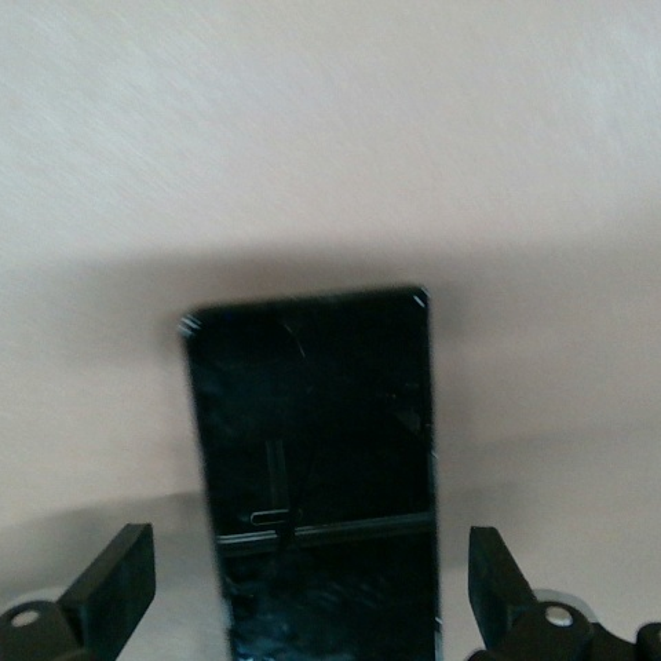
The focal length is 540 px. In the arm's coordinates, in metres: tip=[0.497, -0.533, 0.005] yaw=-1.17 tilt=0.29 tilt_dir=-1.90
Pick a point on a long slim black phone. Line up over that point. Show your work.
Long slim black phone: at (311, 386)
Going straight down, the gripper lands at: (312, 538)
Gap right in the picture ≈ 0.001 m
Gap up in the picture ≈ 0.053 m
Picture right, in the arm's axes = (cos(yaw), sin(yaw)) = (cos(-1.17), sin(-1.17)) = (0.390, -0.921)
Picture up, in the arm's axes = (-sin(yaw), cos(yaw)) = (0.921, 0.390)
Move = gap right × picture right + gap up × picture up = 0.001 × (0.390, -0.921) + 0.053 × (0.921, 0.390) = (0.049, 0.020) m
Goal = tip + move = (0.497, -0.533) + (0.049, 0.020) = (0.546, -0.513) m
Distance to move = √(0.049² + 0.020²) = 0.053 m
Lined up before moving (within 0.02 m)? 0.053 ≥ 0.02, so no
